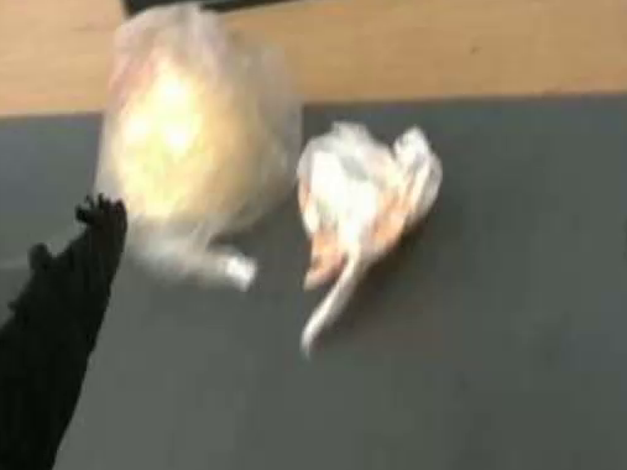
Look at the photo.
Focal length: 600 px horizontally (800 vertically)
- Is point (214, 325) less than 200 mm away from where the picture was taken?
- No.
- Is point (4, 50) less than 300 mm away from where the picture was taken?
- No.
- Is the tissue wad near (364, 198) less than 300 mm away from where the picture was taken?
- Yes.
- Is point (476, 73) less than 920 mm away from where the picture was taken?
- Yes.
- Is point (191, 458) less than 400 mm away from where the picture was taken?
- Yes.
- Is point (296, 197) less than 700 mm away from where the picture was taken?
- Yes.
